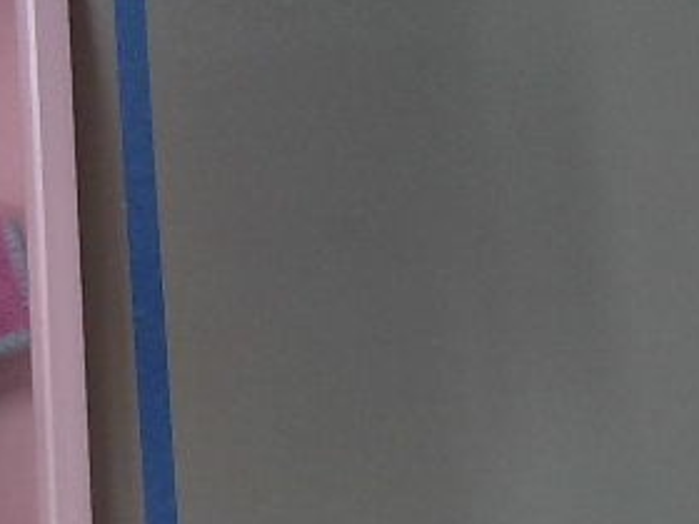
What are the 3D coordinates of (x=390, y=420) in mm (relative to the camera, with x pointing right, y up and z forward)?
(13, -50, 360)

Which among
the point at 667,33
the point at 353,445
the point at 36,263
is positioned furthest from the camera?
the point at 667,33

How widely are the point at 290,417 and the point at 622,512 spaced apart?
10.8 cm

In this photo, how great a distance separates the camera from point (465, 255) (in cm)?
36.8

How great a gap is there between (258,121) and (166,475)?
115mm

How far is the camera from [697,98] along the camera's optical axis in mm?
379

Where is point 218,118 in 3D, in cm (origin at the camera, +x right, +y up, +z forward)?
(-4.2, 4.5, 36.9)

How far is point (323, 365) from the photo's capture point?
361mm

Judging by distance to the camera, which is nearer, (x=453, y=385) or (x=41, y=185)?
(x=41, y=185)

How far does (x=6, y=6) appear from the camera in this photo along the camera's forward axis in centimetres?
36.7

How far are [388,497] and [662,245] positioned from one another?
0.389ft

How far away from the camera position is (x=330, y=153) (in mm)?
370

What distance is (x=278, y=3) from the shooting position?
37.5 centimetres

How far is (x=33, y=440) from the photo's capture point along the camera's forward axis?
13.78 inches

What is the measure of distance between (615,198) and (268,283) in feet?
0.37

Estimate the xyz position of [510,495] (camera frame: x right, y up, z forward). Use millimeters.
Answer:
(51, -73, 359)

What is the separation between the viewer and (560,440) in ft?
1.19

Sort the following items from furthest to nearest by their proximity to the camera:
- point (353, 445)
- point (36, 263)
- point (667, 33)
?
point (667, 33) → point (353, 445) → point (36, 263)

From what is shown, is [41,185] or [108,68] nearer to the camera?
[41,185]

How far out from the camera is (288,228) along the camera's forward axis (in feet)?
1.20

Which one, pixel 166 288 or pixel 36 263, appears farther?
pixel 166 288

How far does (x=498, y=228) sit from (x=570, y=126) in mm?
40
